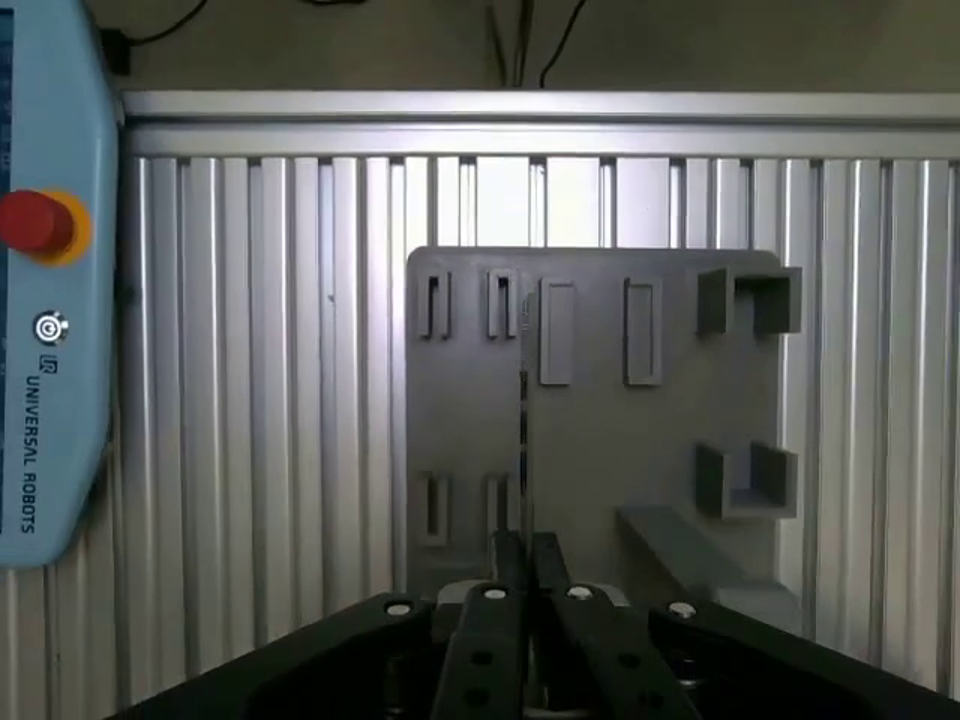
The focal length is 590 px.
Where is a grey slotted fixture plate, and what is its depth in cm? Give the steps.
Pixel: (645, 348)
Opposite edges: (408, 420), (776, 420)
Span in the image = 776 - 408 = 368 px
Real span ~ 20.6 cm
Distance = focal length * real span / span in the image = 590 * 20.6 / 368 = 33.0 cm
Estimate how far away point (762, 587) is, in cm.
19.7
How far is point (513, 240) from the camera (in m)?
0.33
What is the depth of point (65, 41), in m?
0.29
